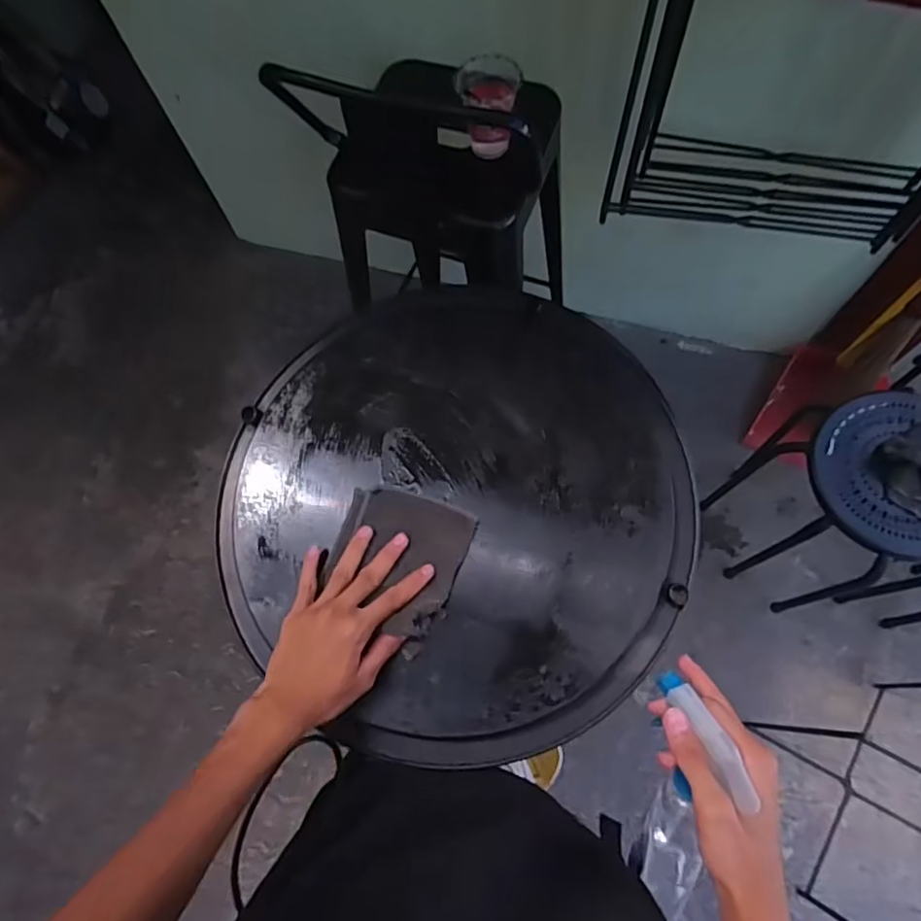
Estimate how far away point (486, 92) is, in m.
0.799
